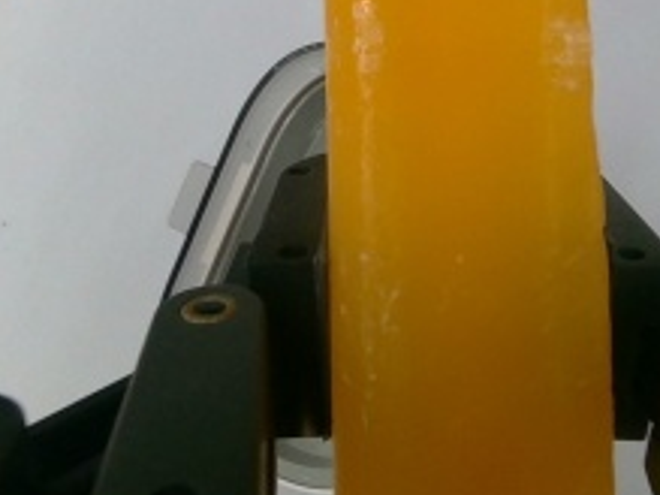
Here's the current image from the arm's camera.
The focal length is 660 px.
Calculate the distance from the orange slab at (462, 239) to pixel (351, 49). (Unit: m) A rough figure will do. 0.03 m
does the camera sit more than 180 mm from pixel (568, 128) no
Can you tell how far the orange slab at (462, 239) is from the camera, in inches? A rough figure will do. 3 in
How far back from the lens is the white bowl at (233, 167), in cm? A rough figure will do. 20 cm
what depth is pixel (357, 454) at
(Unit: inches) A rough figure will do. 3 in
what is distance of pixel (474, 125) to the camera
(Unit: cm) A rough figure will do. 8 cm
